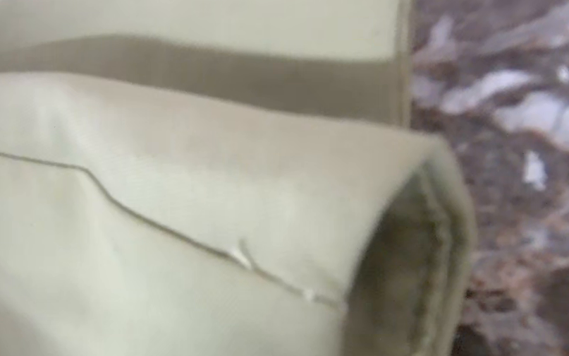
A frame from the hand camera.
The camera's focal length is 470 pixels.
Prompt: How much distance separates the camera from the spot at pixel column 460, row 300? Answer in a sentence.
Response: The z-distance from the camera to the spot at pixel column 460, row 300 is 8.1 cm.

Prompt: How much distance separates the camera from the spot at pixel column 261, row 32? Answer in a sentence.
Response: The z-distance from the camera to the spot at pixel column 261, row 32 is 9.7 cm.

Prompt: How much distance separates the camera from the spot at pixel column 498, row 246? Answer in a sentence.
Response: The z-distance from the camera to the spot at pixel column 498, row 246 is 8.1 cm.

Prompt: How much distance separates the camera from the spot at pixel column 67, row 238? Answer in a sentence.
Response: The z-distance from the camera to the spot at pixel column 67, row 238 is 10.3 cm.

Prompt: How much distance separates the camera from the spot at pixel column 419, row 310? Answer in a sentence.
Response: The z-distance from the camera to the spot at pixel column 419, row 310 is 8.1 cm.

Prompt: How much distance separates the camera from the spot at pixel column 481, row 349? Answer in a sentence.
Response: The z-distance from the camera to the spot at pixel column 481, row 349 is 7.9 cm.

